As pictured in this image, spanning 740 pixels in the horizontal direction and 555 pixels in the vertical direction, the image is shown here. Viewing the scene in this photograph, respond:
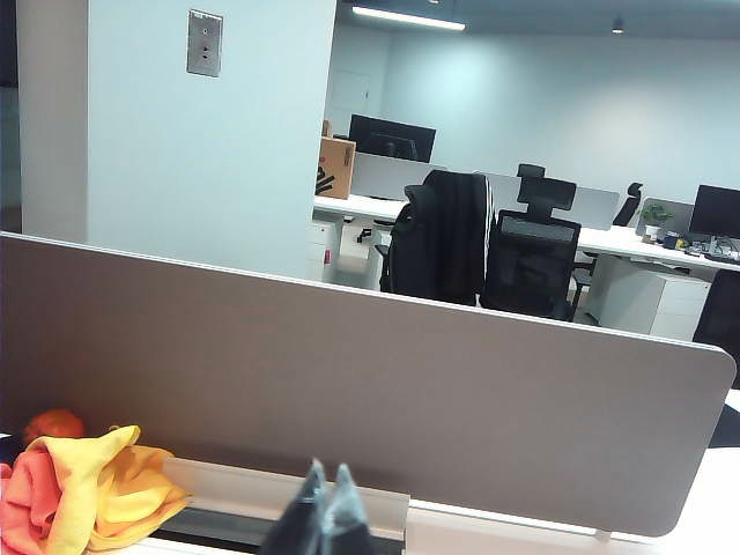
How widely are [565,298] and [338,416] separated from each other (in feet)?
8.368

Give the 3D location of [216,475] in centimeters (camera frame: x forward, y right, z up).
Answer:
(79.0, -24.4, -29.5)

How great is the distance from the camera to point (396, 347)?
75.1 cm

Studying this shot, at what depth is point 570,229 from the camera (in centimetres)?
301.0

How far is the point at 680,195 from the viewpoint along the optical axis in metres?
4.944

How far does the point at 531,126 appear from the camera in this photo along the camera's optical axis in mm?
5445

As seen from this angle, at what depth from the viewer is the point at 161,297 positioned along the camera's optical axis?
2.458ft

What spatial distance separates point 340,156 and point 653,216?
2.526 meters

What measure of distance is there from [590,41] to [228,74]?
4.320m

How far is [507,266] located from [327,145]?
1.631 m

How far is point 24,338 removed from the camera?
0.778 meters

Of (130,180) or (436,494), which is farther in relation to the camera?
(130,180)

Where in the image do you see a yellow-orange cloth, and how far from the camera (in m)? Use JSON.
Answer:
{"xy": [81, 493], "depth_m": 0.650}

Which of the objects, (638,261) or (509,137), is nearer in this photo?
(638,261)

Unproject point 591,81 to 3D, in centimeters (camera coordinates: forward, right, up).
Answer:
(520.1, 208.5, 194.7)

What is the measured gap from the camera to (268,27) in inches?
84.17

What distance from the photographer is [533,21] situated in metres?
5.229

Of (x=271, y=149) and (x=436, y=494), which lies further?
(x=271, y=149)
